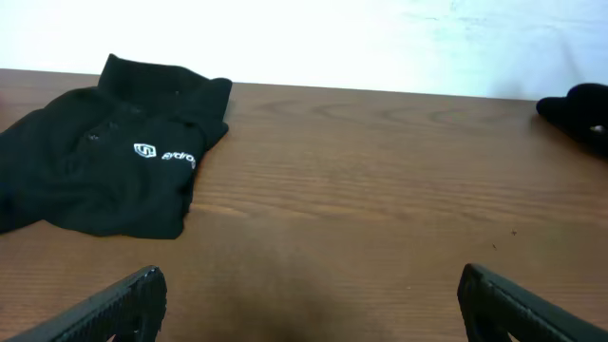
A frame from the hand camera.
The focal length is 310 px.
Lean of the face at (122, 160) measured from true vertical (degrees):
82 deg
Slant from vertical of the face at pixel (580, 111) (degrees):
44 deg
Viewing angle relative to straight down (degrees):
52 deg
